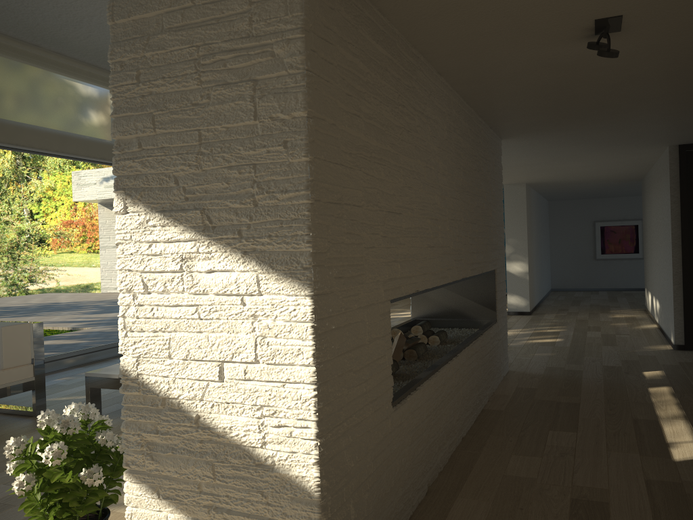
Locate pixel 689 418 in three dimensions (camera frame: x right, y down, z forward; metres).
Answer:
(2.04, 0.99, 3.57)

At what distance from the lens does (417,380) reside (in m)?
2.63

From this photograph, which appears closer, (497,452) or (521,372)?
(497,452)

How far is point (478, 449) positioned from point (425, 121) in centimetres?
172

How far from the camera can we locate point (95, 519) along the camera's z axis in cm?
211

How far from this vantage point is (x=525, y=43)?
2639 mm

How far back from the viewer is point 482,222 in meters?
4.10

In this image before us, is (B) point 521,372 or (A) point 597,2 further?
(B) point 521,372

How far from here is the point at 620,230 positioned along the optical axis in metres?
12.5

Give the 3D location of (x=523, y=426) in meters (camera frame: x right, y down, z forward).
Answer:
(1.04, 1.02, 3.52)

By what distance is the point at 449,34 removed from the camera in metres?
2.49

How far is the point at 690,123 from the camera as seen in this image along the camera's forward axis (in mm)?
4634

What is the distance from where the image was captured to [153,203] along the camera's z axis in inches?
72.6

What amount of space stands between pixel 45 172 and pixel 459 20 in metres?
4.71

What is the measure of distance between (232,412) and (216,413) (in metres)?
0.06

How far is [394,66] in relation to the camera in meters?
2.37

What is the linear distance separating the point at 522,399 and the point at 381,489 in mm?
2317

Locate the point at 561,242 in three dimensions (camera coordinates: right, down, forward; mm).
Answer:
(4629, -205, 12929)

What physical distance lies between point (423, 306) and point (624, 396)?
1577mm

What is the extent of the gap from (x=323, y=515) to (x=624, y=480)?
1.70 meters

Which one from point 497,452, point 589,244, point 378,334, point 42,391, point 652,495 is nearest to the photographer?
point 378,334

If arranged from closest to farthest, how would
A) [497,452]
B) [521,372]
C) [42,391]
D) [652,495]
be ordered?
[652,495] → [497,452] → [42,391] → [521,372]

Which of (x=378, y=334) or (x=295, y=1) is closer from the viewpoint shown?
(x=295, y=1)
